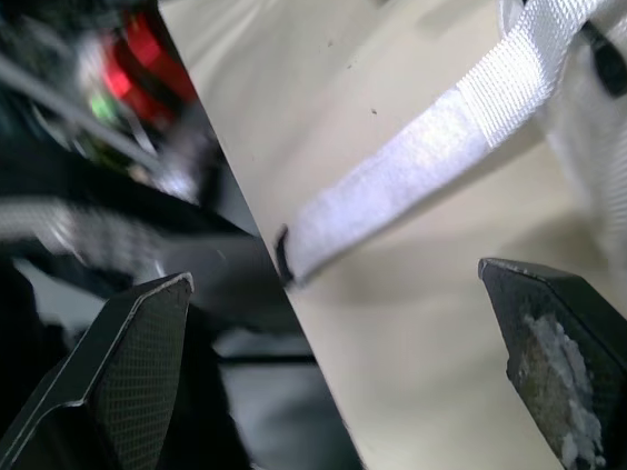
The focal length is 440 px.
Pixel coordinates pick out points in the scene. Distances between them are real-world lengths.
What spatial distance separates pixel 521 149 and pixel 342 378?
10.7 cm

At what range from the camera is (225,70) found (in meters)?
0.275

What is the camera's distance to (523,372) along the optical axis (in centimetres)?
8.5

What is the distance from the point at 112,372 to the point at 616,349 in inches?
2.94

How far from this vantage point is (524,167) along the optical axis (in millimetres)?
158

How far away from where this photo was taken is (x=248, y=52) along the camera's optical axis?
0.270 meters

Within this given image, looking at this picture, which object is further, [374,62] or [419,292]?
[374,62]

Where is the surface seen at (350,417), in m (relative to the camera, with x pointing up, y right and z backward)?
(-0.066, 0.013, -0.157)

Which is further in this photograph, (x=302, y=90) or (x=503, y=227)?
(x=302, y=90)

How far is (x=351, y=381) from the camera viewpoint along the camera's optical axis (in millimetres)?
162

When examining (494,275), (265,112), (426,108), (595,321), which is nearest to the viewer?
(595,321)

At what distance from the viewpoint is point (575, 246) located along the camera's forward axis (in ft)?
0.457

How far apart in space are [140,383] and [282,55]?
22.3 centimetres

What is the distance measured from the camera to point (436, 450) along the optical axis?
14.0 cm

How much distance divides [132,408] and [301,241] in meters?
0.132

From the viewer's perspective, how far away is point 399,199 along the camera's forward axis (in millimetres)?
180

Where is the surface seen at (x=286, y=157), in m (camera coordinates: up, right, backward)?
(0.039, -0.014, -0.221)

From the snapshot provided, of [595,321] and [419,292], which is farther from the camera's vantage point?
[419,292]

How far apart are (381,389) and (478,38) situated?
151mm

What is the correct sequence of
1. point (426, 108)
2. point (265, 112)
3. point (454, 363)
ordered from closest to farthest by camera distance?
1. point (454, 363)
2. point (426, 108)
3. point (265, 112)

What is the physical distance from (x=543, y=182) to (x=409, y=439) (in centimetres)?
9.9

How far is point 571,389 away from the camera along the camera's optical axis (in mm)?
70

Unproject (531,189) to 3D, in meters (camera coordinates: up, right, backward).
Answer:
(0.016, 0.076, -0.153)
